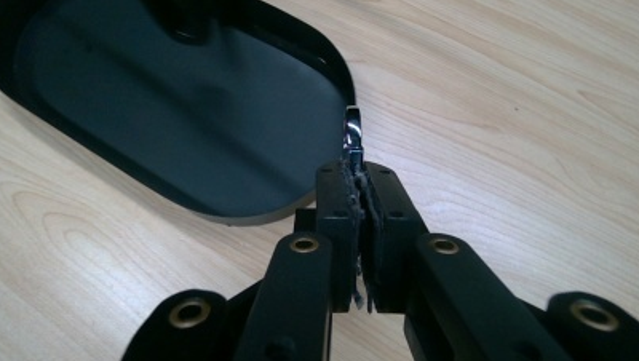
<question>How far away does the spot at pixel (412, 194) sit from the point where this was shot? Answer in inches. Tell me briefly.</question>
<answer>About 9.4 inches from the camera.</answer>
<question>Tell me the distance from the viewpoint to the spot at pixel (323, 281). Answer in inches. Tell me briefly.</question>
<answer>Maybe 2.4 inches.</answer>
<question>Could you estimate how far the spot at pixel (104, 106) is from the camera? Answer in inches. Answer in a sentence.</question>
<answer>That's 10.5 inches.</answer>
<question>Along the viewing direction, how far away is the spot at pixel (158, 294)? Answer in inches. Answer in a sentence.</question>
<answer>I'd say 8.8 inches.</answer>
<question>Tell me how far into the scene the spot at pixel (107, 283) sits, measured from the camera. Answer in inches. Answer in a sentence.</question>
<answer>That's 8.9 inches.</answer>
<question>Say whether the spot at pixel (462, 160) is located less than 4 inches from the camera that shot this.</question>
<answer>no</answer>
